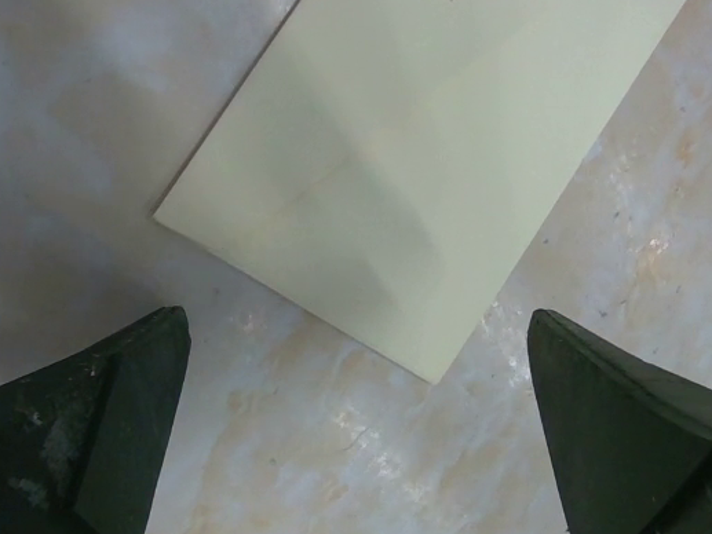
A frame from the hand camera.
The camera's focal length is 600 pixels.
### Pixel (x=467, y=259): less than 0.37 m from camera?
Yes.

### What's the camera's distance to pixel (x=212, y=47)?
Approximately 0.137 m.

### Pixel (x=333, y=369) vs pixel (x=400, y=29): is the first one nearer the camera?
No.

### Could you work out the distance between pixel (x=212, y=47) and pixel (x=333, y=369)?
Approximately 0.097 m.

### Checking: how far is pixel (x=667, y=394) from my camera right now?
Approximately 0.091 m.

